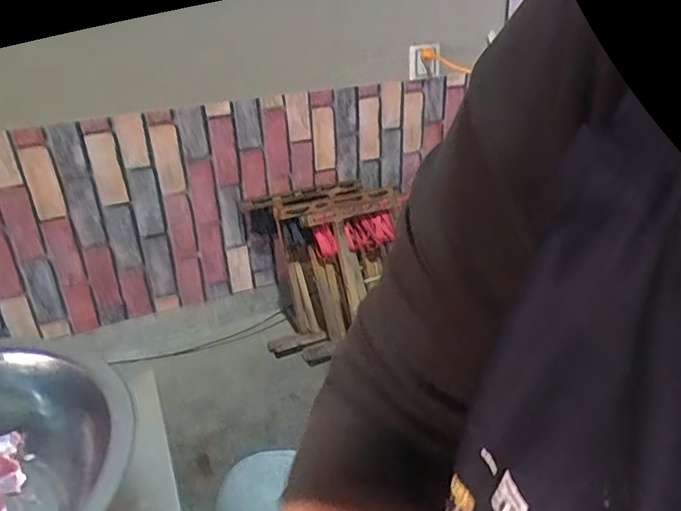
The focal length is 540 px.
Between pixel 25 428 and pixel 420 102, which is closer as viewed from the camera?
pixel 25 428

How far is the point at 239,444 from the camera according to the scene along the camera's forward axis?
1.054 meters

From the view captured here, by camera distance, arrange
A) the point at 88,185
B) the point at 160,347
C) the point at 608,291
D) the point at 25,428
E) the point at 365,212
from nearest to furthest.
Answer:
the point at 608,291 < the point at 25,428 < the point at 88,185 < the point at 365,212 < the point at 160,347

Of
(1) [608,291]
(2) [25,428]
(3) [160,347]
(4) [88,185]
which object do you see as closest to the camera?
(1) [608,291]

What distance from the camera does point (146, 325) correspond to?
50.58 inches

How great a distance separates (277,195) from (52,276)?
1.648 feet

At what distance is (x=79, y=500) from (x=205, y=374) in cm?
75.1

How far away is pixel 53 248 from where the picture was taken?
1.102m

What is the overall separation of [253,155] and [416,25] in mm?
454

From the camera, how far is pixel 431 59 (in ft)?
4.003

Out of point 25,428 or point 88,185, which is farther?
point 88,185

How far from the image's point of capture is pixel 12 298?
3.742ft

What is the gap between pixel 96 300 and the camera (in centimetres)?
123.5

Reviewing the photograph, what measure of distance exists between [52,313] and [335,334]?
624mm

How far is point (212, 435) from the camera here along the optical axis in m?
1.067

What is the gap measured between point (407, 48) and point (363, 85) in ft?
0.404

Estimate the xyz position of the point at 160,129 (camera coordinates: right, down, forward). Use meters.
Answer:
(-0.328, -0.229, 0.991)

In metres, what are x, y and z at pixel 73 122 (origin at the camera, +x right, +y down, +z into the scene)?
(-0.446, -0.221, 0.907)

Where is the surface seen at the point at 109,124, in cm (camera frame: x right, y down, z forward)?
(-40.8, -23.0, 95.9)

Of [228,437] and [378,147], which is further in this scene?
[378,147]

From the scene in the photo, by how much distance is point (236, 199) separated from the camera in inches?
48.31

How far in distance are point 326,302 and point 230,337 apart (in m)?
0.258

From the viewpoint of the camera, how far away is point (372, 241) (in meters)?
1.194
